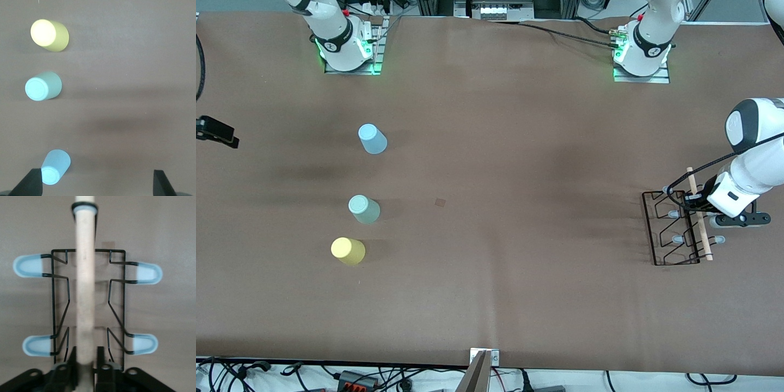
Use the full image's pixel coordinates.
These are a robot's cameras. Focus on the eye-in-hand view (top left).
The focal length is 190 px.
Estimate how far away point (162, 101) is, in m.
0.529
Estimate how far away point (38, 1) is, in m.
0.476
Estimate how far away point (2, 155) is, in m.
0.579
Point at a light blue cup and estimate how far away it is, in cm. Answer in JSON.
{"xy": [55, 167], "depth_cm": 50.4}
